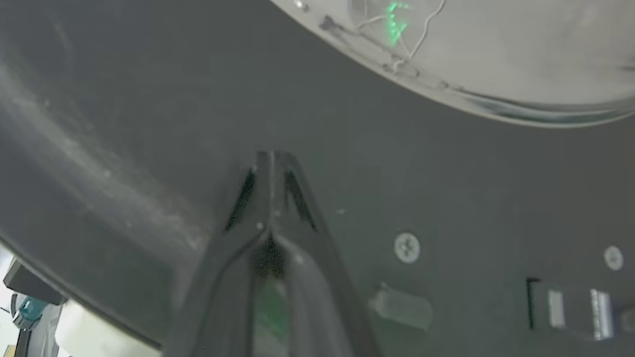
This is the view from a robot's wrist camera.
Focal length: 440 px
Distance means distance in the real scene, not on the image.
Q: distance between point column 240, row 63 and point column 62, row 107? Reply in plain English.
A straight line from point column 240, row 63 to point column 62, row 107 would be 52 mm long.
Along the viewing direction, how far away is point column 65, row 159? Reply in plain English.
From the viewpoint of this photo, point column 65, row 159 is 107 mm away.
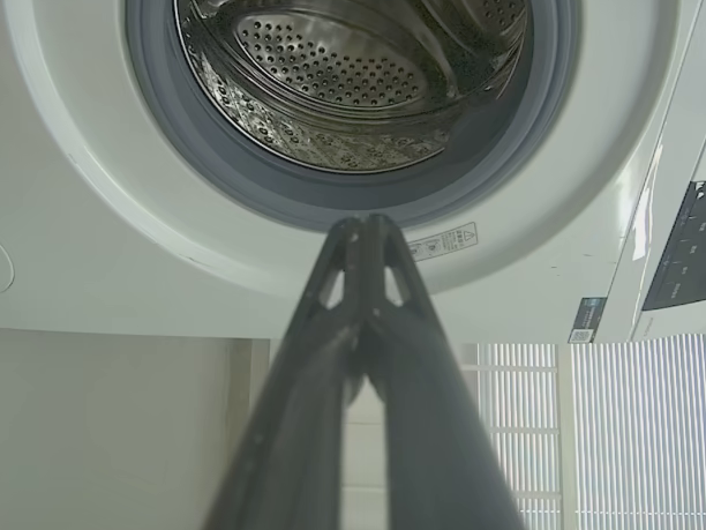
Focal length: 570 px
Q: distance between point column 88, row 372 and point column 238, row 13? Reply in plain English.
A straight line from point column 88, row 372 to point column 238, row 13 would be 645 mm long.
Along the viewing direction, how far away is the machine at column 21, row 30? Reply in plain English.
From the viewpoint of this photo, the machine at column 21, row 30 is 417 mm away.
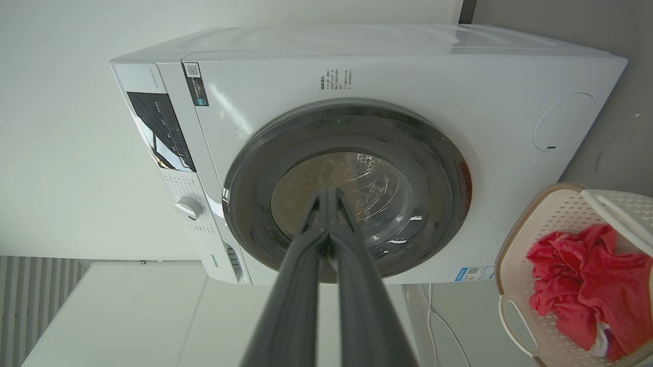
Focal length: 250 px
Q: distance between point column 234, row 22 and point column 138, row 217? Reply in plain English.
A straight line from point column 234, row 22 to point column 138, row 217 would be 1075 mm long.
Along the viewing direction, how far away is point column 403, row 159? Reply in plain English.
From the viewpoint of this photo, point column 403, row 159 is 436 mm away.
